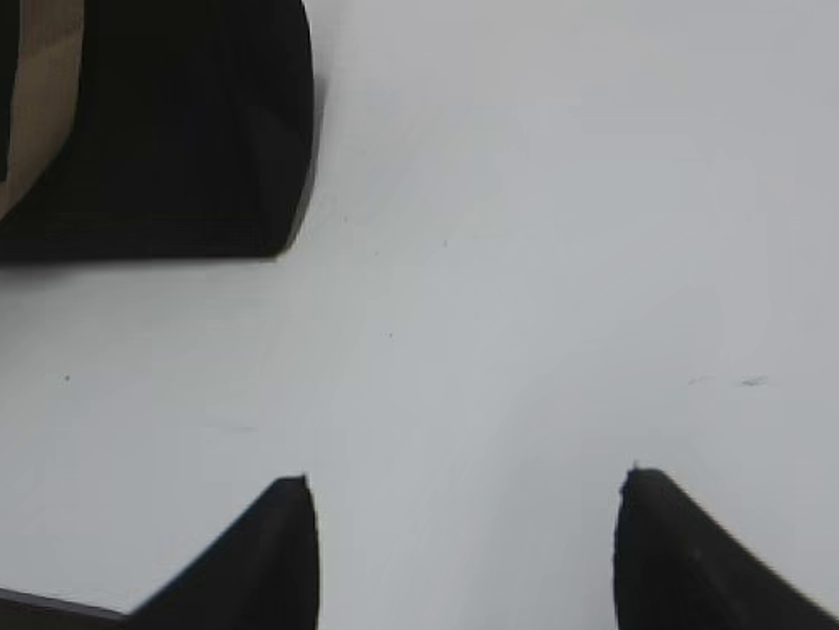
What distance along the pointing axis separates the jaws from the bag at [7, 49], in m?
0.284 m
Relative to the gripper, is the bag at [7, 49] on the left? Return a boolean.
True
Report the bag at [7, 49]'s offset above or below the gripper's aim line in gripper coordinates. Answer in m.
Up: 0.052 m
